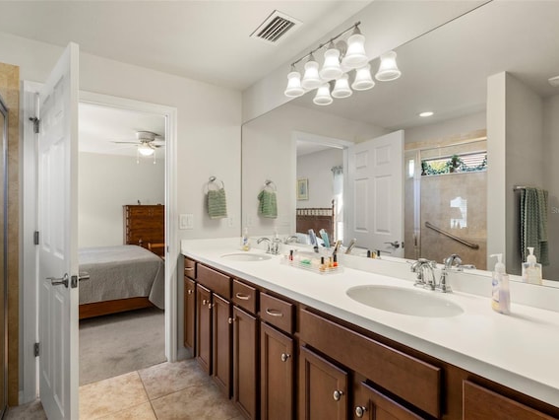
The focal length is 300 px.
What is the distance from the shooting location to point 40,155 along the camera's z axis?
193 cm

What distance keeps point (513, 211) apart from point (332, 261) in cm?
88

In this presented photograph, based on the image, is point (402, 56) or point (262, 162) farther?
point (262, 162)

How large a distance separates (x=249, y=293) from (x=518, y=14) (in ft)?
5.47

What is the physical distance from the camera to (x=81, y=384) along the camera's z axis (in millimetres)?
2083

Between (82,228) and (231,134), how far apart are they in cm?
453

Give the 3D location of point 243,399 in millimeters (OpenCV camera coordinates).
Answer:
(-202, 1054, 1661)

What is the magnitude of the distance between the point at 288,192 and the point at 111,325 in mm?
2427

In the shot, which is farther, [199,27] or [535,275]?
[199,27]

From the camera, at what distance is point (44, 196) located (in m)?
1.81

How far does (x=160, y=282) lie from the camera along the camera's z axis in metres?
3.57

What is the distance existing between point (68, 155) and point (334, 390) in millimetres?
1509

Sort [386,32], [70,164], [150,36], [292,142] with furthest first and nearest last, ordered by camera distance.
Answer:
[292,142] > [150,36] > [386,32] > [70,164]

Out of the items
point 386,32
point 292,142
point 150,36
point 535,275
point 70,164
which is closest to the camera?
point 535,275

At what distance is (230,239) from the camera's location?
108 inches

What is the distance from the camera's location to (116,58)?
2184 millimetres

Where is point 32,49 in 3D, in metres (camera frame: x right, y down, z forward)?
(-1.63, -1.06, 1.93)

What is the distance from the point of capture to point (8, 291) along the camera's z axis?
1879 mm

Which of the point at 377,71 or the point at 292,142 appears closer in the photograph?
the point at 377,71

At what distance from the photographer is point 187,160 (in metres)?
2.52

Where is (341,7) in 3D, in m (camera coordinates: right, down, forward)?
(0.34, -1.10, 1.65)

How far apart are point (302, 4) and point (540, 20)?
106 cm

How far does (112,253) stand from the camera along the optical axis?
398 cm
